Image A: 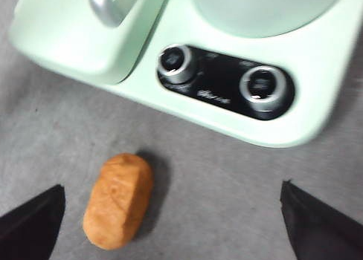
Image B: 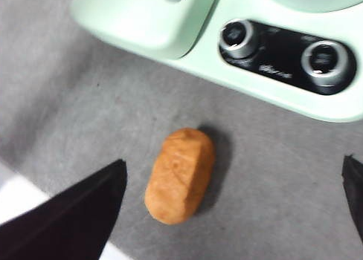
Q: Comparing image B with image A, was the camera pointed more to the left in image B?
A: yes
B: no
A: A
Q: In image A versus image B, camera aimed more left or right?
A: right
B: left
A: A
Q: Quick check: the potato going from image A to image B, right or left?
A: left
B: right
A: B
